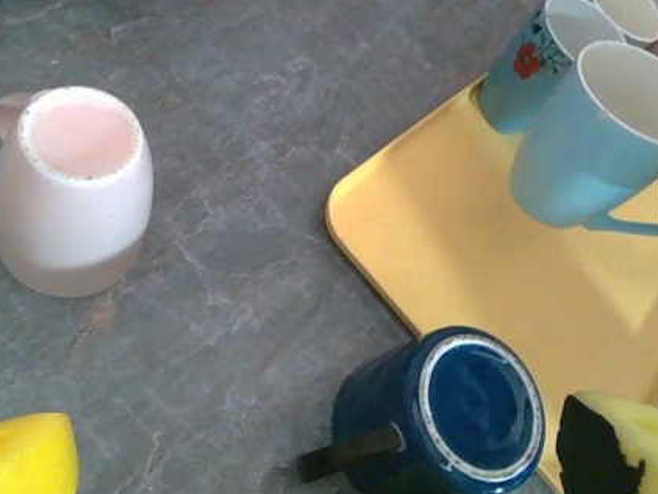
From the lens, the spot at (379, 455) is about 30.2 centimetres away.
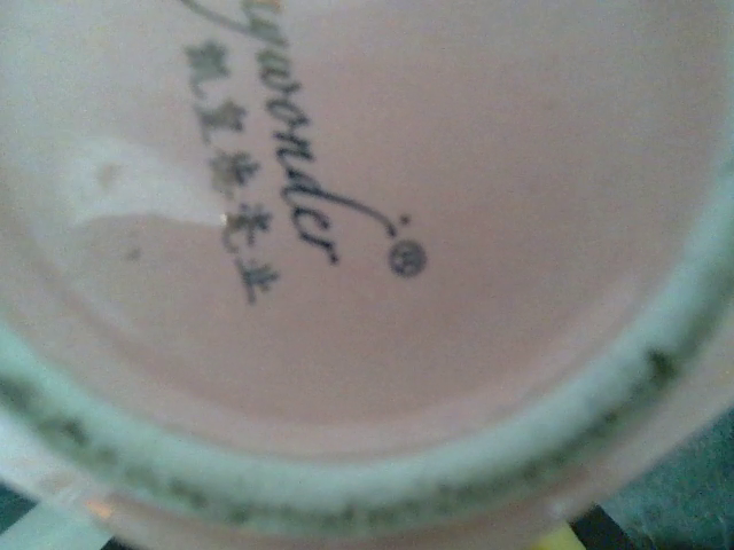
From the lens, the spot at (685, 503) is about 15.4 centimetres away.
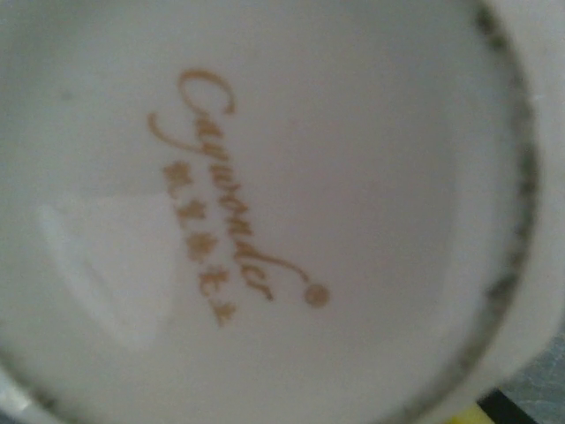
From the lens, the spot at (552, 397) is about 14.9 centimetres away.
